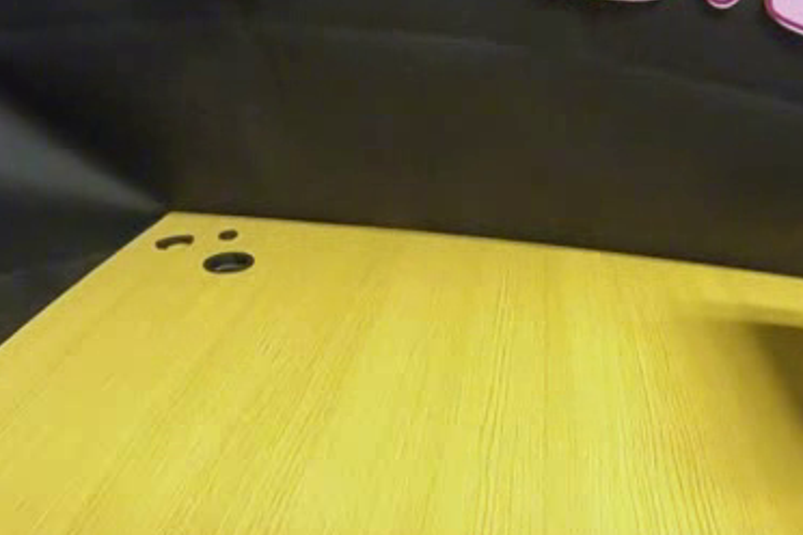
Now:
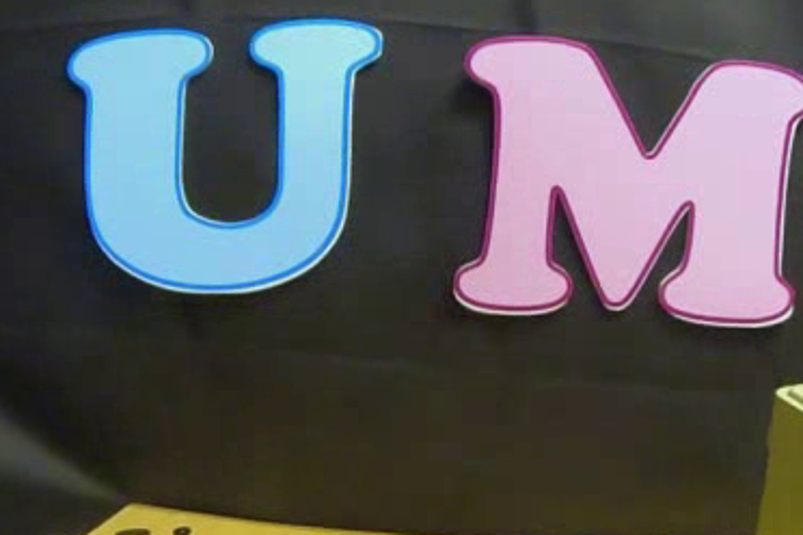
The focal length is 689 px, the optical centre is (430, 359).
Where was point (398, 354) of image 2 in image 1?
[480, 34]
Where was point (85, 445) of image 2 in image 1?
[124, 152]
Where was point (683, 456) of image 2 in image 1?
[772, 183]
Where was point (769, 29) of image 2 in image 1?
out of view
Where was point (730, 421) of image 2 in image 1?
out of view
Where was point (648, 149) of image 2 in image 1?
out of view
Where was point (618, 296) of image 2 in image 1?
out of view
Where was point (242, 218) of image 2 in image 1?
out of view
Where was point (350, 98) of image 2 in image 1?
out of view
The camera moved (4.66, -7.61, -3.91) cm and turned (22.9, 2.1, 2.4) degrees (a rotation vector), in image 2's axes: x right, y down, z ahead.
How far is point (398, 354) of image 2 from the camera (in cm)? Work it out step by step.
Same point in image 1: (480, 34)
Lens distortion: too large to triangulate
Estimated depth: about 69.5 cm
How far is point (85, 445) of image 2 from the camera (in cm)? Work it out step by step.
Same point in image 1: (124, 152)
Lens distortion: too large to triangulate
Estimated depth: about 74.8 cm
